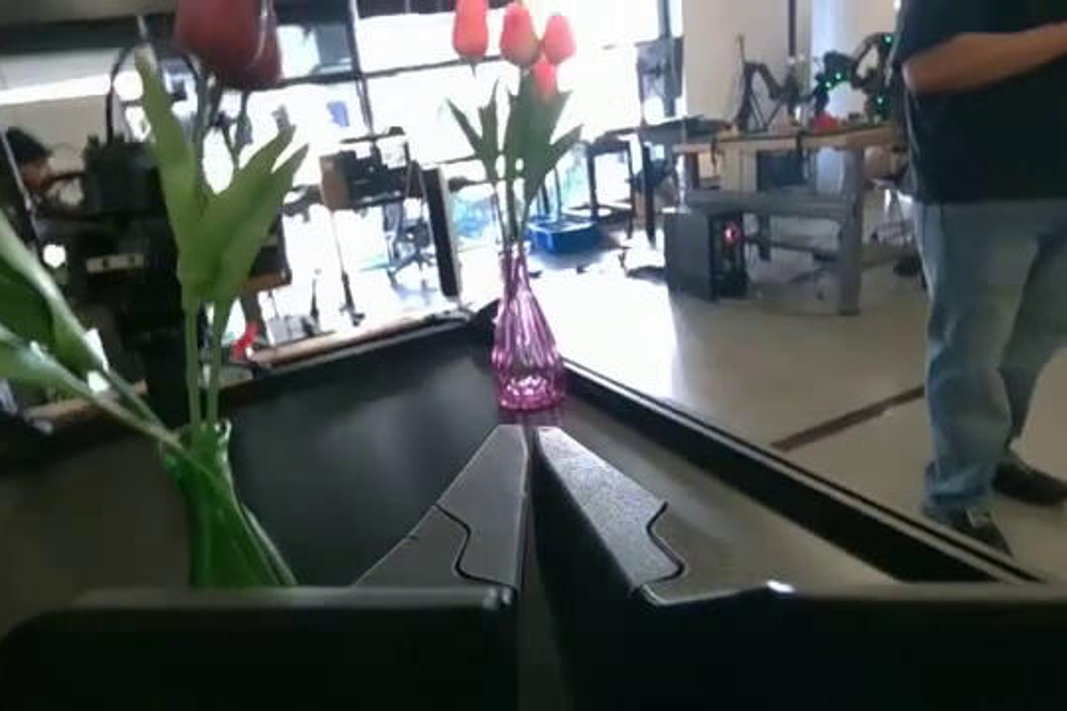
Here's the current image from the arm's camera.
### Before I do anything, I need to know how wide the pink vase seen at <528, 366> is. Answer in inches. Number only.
2.0

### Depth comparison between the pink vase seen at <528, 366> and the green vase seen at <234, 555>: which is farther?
pink vase

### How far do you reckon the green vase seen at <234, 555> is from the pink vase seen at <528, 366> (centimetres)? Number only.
32.5

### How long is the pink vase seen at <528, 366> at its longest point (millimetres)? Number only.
149

